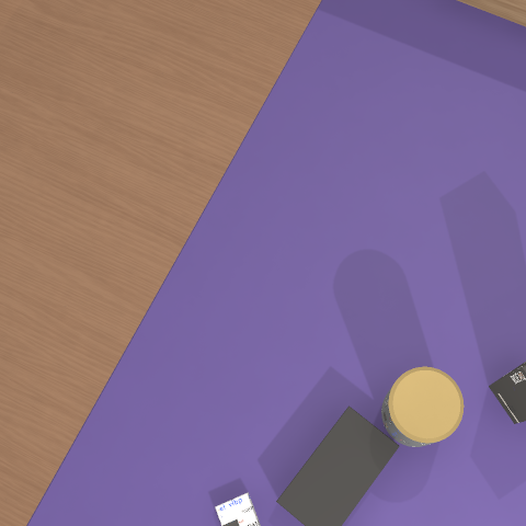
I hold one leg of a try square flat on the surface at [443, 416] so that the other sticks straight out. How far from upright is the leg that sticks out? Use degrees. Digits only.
0
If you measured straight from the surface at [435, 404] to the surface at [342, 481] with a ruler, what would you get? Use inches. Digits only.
5
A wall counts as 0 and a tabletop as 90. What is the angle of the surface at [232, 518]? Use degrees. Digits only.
90
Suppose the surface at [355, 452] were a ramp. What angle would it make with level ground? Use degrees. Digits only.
0
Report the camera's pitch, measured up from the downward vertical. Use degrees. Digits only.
18
